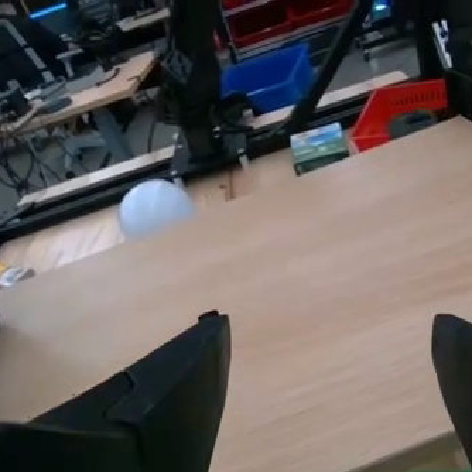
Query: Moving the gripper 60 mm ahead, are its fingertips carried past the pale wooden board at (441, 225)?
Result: No
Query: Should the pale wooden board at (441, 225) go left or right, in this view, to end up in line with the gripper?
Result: Left
